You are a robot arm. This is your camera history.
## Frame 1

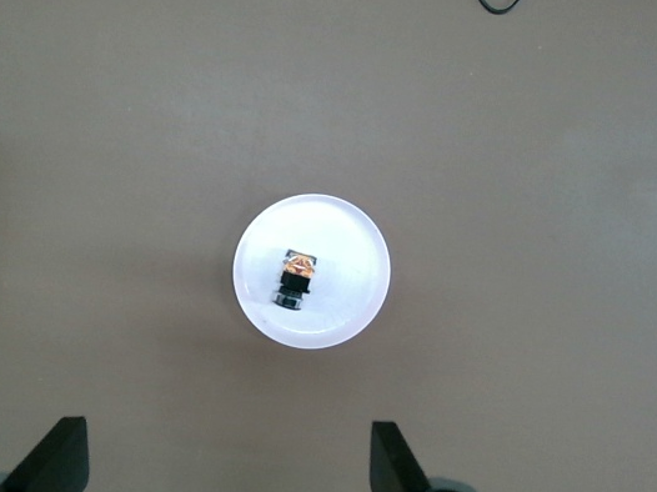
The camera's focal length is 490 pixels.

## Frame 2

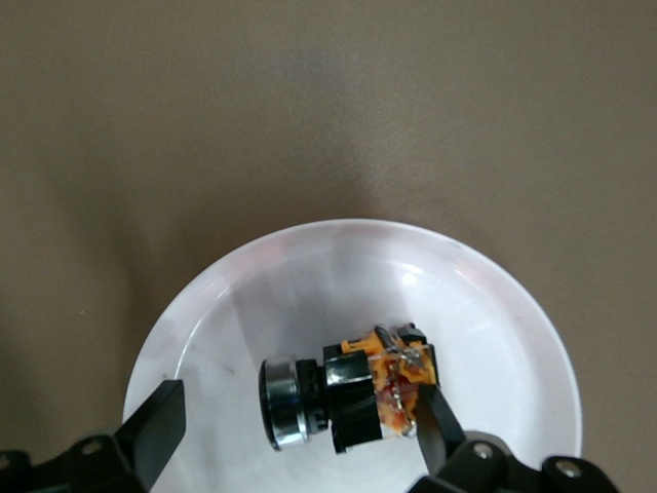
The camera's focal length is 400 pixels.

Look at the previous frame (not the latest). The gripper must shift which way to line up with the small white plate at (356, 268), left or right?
right
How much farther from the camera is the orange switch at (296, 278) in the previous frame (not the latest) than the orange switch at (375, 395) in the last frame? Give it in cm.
41.4
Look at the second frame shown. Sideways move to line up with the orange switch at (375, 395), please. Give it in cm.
right 2.7
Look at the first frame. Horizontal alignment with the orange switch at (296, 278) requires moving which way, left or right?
right
